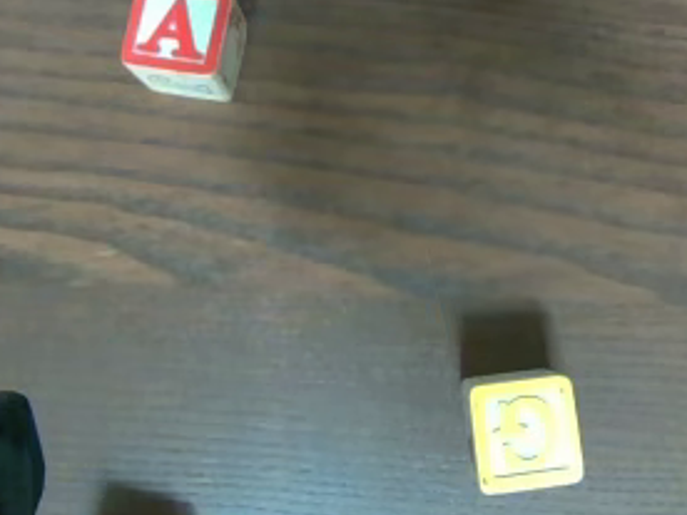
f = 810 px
Planning a pinch grasp on the yellow-faced cube at pixel (516, 404): how wide is it? Answer in mm. Leave out the unit.
29
Tell me the distance from the viewpoint to the yellow-faced cube at pixel (516, 404). Answer in mm. Leave out the unit.
233
